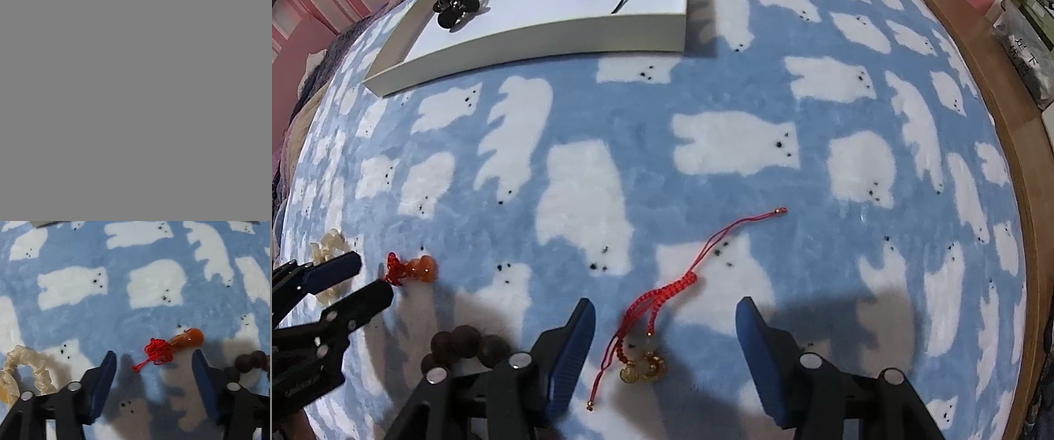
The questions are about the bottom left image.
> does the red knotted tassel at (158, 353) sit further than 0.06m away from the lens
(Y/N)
Y
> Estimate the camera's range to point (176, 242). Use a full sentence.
Point (176, 242) is at a depth of 16.4cm.
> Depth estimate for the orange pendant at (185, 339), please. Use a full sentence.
The estimated depth of the orange pendant at (185, 339) from the camera is 14.2cm.
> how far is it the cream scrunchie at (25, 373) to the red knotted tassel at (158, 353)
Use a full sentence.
In the real scene, the cream scrunchie at (25, 373) and the red knotted tassel at (158, 353) are separated by 12.9cm, point to point.
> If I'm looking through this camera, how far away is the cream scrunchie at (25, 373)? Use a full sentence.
In camera coordinates, the cream scrunchie at (25, 373) has a depth of 13.7cm.
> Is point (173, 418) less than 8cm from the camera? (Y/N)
N
